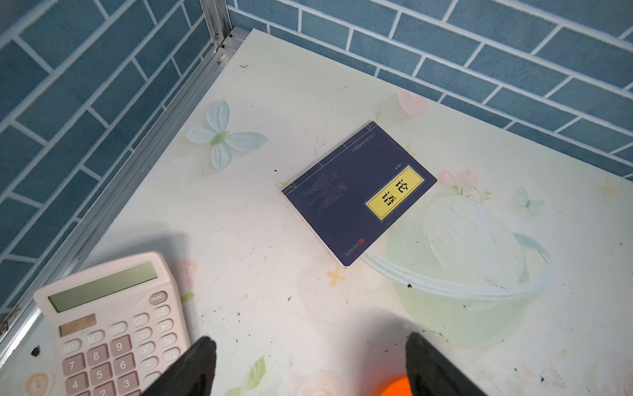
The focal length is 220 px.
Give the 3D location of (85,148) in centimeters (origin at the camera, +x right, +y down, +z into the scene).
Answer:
(-29.5, -7.5, 29.1)

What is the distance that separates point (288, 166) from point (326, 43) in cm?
23.8

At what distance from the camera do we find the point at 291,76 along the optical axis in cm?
37.7

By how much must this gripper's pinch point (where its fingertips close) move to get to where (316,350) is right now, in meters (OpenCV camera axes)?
(0.007, 0.099, 0.156)

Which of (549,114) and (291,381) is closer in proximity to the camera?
(291,381)

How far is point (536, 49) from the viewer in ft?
0.968

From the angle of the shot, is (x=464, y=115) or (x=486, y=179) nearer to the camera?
(x=486, y=179)

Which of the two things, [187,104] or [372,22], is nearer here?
[372,22]

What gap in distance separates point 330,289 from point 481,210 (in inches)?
9.78

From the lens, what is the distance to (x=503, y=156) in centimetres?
35.7

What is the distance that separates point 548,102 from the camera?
0.336 meters

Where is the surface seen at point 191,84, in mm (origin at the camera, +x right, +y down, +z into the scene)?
(-209, -204, 389)

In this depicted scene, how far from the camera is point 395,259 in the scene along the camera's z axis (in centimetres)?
29.0

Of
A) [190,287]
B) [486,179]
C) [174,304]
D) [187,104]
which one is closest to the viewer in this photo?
[174,304]

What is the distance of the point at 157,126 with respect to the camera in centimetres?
35.4

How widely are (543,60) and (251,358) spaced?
1.693ft

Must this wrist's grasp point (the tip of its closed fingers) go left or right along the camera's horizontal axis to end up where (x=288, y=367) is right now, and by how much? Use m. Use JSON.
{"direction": "left", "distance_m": 0.024}

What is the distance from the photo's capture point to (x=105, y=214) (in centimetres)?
30.0

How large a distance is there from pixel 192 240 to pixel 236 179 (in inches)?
3.63

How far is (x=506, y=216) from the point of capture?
0.323 metres

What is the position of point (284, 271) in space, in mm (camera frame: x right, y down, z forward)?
(-32, 73, 275)

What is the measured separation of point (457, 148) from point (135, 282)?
0.464 metres

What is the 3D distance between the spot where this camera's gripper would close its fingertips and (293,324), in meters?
0.180

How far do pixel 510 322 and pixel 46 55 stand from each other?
0.598 m

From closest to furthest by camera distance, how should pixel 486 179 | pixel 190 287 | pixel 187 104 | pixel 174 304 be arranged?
pixel 174 304, pixel 190 287, pixel 486 179, pixel 187 104

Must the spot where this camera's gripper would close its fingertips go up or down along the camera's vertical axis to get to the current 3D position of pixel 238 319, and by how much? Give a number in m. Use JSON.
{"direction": "down", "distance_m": 0.068}

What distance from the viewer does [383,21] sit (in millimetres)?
337
